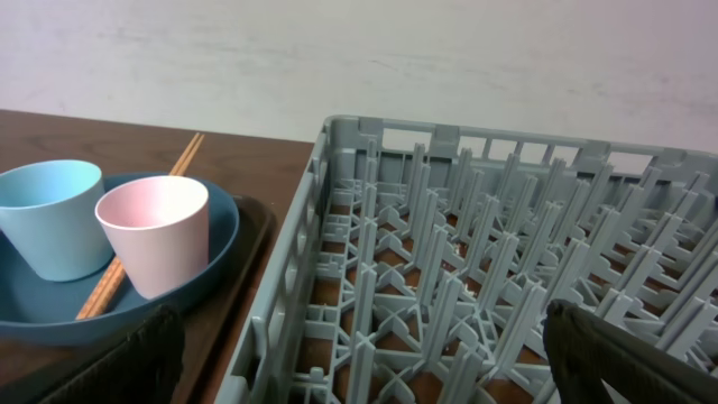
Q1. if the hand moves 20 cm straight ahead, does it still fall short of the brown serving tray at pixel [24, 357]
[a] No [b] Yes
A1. [a]

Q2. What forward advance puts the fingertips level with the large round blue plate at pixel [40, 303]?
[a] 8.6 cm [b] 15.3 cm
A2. [b]

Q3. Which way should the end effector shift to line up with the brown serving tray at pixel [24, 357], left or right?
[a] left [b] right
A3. [a]

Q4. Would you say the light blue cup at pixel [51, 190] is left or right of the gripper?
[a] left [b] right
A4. [a]

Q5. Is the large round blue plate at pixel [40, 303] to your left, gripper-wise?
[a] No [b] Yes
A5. [b]

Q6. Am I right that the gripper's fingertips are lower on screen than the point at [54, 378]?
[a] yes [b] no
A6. [b]

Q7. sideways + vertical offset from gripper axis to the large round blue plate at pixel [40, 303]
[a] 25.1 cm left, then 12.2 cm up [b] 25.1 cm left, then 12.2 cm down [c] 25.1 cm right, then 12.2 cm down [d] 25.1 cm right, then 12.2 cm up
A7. [b]

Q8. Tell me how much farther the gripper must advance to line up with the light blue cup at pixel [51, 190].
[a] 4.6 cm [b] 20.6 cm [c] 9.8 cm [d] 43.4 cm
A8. [b]

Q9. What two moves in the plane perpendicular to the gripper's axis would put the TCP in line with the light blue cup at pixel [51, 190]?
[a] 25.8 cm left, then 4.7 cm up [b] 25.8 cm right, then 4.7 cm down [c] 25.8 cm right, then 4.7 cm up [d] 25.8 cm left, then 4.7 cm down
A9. [d]

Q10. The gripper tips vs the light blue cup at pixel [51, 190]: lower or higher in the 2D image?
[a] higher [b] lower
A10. [b]

